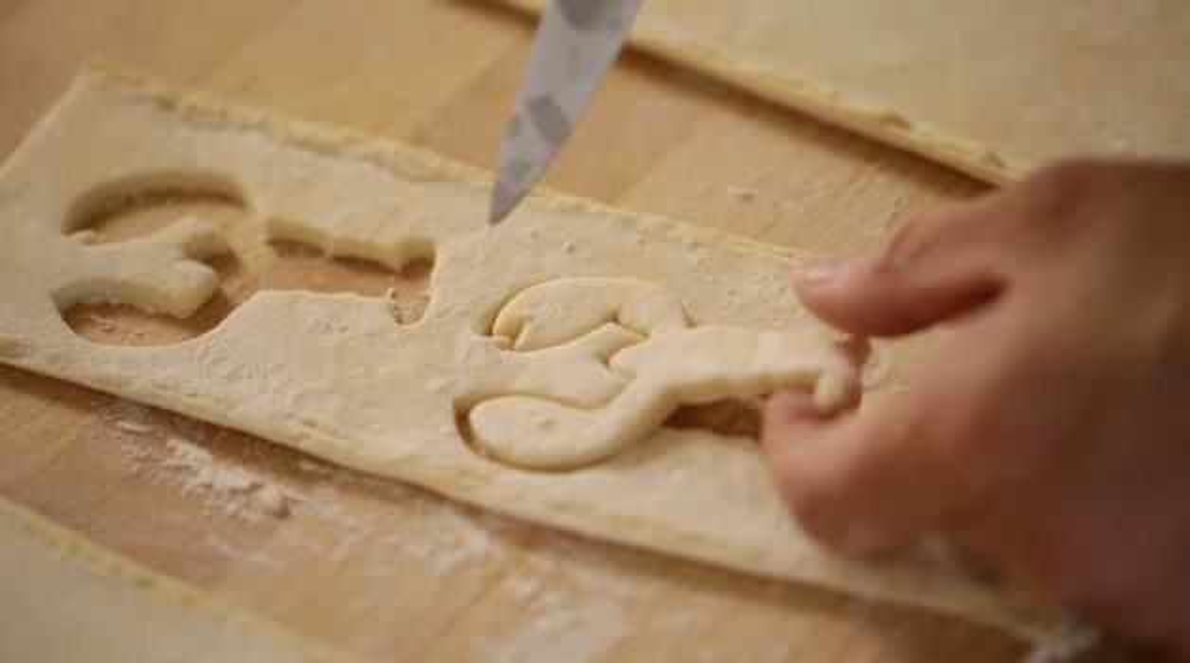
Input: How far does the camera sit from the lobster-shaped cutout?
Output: 26.5 inches.
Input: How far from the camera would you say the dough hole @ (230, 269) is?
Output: 29.6 inches.
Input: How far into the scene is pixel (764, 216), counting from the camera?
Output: 29.8 inches.
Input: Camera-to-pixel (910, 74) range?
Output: 31.3 inches.
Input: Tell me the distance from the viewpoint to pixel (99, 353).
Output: 27.8 inches.
